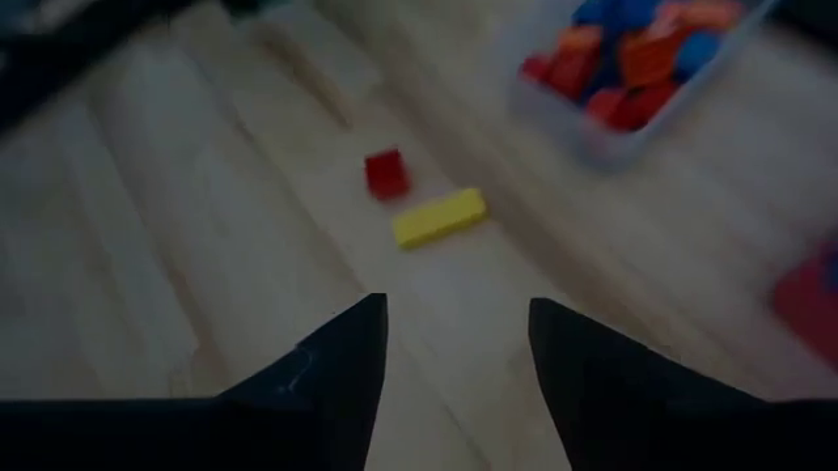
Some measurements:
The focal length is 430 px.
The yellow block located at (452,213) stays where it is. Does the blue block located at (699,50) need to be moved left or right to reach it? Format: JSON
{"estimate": "left"}
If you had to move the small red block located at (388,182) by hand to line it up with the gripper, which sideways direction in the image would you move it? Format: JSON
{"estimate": "right"}
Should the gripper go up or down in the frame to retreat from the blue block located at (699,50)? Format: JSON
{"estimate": "down"}
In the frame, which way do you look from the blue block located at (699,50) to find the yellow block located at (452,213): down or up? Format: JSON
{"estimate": "down"}
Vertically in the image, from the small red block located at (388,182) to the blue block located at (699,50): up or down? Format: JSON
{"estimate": "up"}
